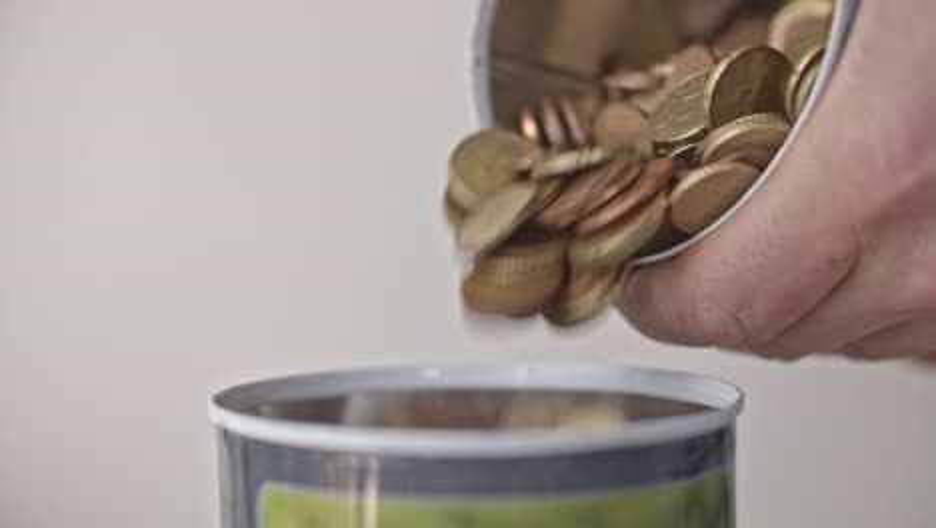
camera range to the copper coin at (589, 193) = 39.0 cm
